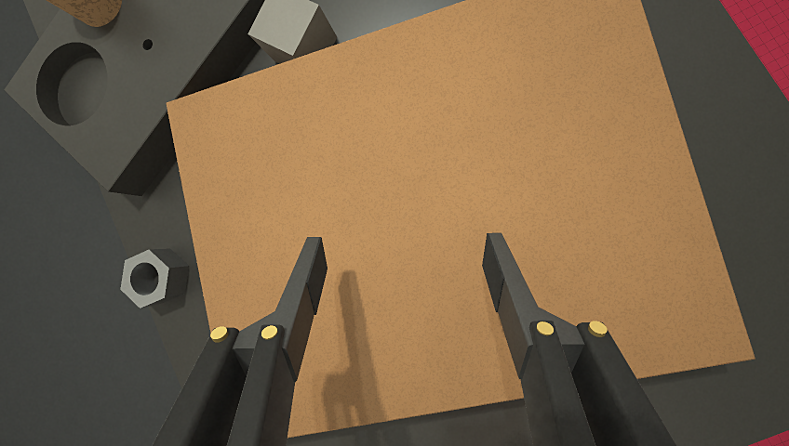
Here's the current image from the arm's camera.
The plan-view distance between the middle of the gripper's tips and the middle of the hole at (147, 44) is 21 cm.
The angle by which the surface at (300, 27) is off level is 1°.
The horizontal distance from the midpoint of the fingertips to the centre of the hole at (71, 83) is 24 cm.
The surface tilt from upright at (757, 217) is 90°.
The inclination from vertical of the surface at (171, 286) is 0°.
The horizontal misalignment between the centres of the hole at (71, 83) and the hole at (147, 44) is 6 cm.
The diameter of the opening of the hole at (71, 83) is 5 cm.
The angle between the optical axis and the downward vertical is 10°.
